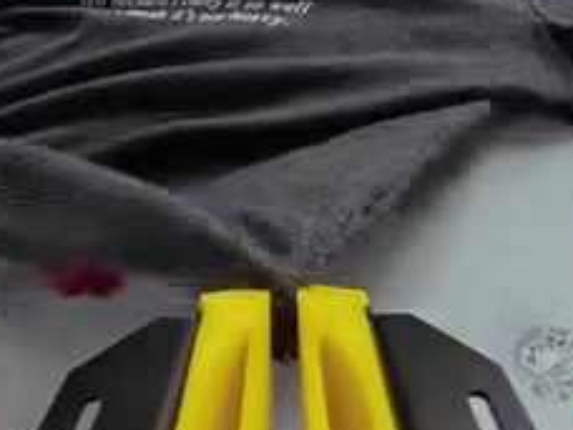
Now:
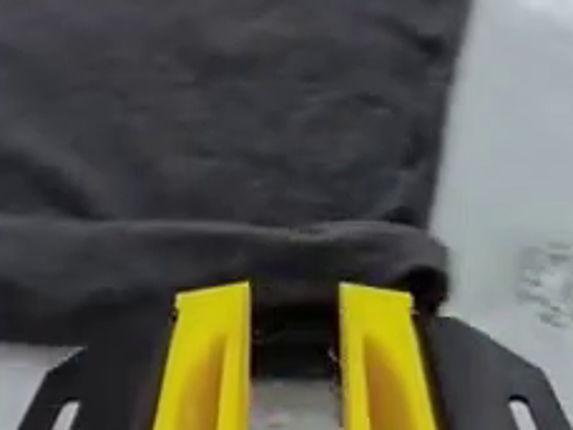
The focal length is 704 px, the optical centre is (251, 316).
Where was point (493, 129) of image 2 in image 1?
[521, 229]
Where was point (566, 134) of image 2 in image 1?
out of view
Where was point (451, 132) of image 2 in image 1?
[485, 228]
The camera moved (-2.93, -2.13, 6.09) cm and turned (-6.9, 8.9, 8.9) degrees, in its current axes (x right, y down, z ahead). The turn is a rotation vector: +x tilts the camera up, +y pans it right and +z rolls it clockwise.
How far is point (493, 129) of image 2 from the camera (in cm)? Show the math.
Same point in image 1: (521, 229)
Lens distortion: too large to triangulate
Estimated depth ≈ 26.5 cm
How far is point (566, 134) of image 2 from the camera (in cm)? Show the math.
Same point in image 1: out of view, so can't triangulate
Estimated depth ≈ 25.7 cm
